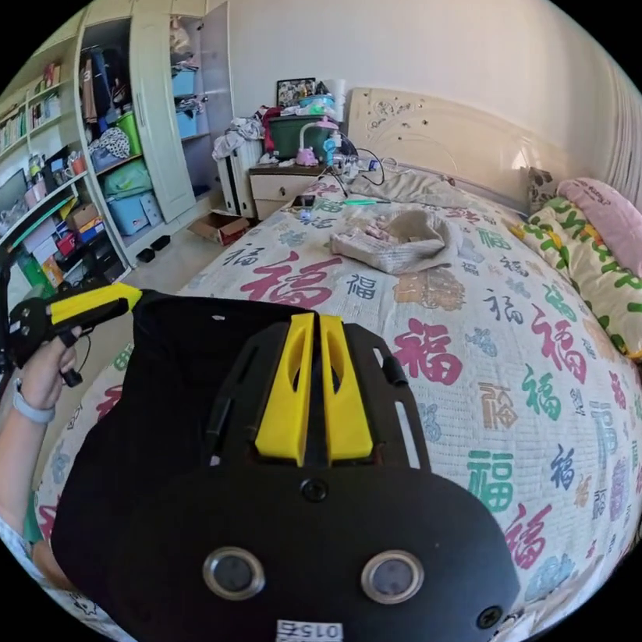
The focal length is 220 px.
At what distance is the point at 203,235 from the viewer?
4.408 feet

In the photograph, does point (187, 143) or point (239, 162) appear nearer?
point (239, 162)

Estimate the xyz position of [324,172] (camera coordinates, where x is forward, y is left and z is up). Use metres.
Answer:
(1.037, -0.021, 0.812)

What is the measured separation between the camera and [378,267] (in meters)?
0.47

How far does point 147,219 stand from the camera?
1.38 m

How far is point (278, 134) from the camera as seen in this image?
3.626 ft

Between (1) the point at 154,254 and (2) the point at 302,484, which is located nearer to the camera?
(2) the point at 302,484

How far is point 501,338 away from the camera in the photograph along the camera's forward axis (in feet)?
1.12

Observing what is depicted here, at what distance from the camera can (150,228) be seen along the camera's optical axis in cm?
141.6

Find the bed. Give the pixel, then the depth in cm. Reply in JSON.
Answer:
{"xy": [489, 378], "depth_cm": 28.9}

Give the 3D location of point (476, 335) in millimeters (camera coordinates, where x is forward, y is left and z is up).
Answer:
(350, -291, -26)

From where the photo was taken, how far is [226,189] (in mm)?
1388

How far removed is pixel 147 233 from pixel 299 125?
1426 mm

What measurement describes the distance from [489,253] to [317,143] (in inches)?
44.89

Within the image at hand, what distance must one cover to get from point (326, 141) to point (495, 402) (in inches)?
57.20

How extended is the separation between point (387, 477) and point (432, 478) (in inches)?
0.52

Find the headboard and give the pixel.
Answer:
[442, 133]

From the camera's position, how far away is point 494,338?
341 mm

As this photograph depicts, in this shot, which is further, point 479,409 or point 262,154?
point 262,154
